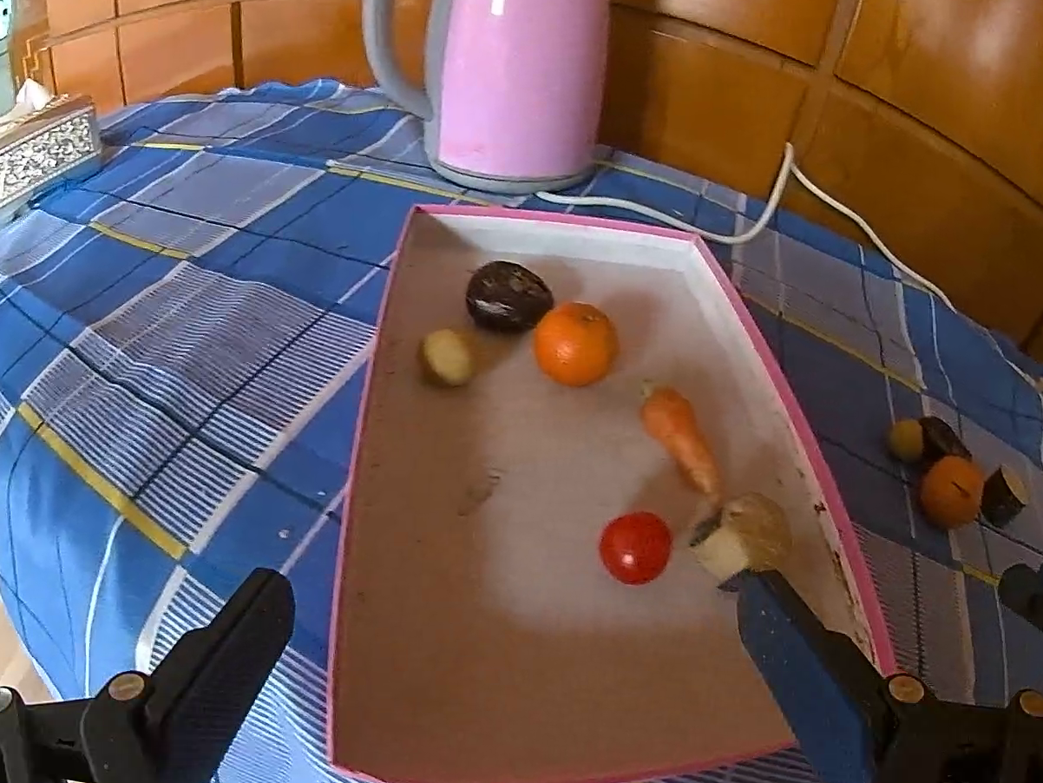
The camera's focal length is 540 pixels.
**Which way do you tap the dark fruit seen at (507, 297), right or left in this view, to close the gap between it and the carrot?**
right

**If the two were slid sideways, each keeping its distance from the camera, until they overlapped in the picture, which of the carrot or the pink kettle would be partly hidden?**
the pink kettle

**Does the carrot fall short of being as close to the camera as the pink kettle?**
no

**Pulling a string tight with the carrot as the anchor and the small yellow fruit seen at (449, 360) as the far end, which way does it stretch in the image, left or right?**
left

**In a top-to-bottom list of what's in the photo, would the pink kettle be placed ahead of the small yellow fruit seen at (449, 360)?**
yes

